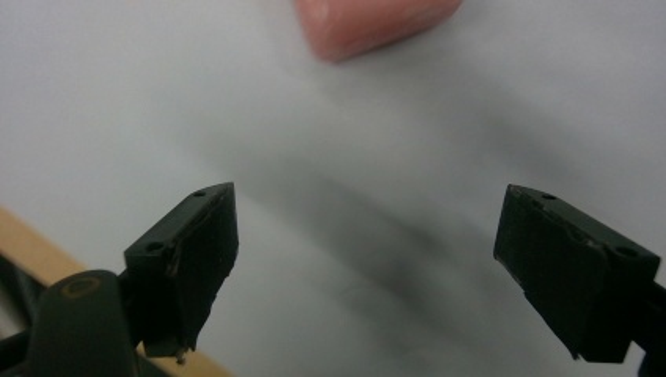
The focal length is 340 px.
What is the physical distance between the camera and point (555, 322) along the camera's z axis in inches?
2.90

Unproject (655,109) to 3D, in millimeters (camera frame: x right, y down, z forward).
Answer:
(116, -28, 122)

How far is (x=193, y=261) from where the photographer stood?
0.068m

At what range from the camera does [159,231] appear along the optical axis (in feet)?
0.221

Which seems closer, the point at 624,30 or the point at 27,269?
the point at 624,30

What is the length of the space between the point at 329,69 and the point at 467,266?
0.092 metres

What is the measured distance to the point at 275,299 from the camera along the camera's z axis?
137mm

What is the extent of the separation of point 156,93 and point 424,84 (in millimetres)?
106

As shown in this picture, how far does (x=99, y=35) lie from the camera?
0.137 metres

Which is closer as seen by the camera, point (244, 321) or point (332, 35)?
point (332, 35)

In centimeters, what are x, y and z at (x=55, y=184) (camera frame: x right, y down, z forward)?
(-11.6, -0.1, 14.2)

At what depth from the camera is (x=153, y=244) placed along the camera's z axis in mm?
63

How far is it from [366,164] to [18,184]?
14.7 centimetres

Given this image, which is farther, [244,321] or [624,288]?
[244,321]

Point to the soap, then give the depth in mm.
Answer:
(377,19), 102 mm

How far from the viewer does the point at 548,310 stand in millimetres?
76

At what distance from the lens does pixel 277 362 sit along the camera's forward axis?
13.9cm

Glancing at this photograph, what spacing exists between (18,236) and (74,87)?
0.068 m
